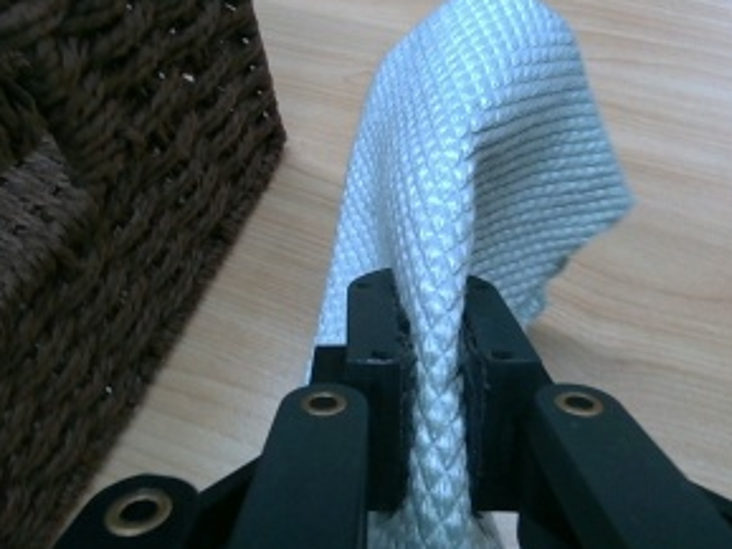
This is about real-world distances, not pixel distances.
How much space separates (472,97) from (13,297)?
0.112m

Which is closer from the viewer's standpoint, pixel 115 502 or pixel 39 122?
pixel 115 502

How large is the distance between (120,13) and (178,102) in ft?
0.107

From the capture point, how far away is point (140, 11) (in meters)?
0.142

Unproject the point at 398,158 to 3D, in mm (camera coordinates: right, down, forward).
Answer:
(6, -21, 99)

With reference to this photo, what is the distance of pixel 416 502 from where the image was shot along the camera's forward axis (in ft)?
0.256

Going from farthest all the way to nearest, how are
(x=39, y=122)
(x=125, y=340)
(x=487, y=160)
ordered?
(x=125, y=340)
(x=39, y=122)
(x=487, y=160)

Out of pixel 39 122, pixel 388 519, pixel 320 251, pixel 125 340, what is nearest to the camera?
pixel 388 519

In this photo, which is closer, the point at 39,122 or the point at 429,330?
the point at 429,330

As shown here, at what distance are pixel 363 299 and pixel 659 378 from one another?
0.136 m

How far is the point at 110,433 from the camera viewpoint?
0.578 ft

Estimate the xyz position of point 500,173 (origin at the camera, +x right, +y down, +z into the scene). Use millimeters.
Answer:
(27, -20, 111)

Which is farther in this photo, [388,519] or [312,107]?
[312,107]

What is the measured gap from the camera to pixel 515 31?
0.101 metres

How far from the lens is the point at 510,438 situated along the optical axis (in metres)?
0.077

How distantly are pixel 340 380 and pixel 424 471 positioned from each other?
0.058 ft

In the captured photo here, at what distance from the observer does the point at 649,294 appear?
0.198 meters

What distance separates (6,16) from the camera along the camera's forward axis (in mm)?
111

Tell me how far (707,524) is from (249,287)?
17.6 cm

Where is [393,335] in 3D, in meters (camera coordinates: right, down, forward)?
(0.004, 0.009, 0.082)

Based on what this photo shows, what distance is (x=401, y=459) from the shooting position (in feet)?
0.257

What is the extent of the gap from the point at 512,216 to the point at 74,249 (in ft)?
0.366

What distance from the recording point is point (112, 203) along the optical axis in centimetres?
15.2
